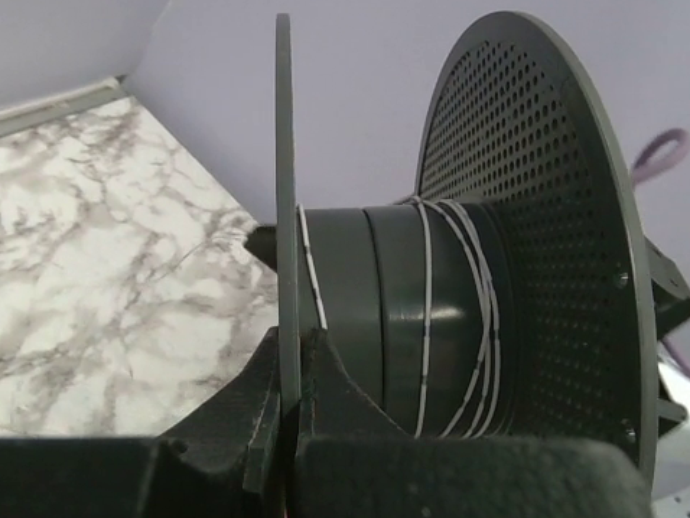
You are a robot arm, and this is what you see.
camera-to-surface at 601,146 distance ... 13.6 centimeters
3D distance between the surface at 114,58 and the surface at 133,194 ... 21.8 centimeters
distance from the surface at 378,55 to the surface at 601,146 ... 64.0 centimeters
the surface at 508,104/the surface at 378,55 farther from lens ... the surface at 378,55
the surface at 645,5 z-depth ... 61.9 centimeters
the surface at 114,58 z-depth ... 77.9 centimeters
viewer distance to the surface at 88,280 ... 58.7 centimeters
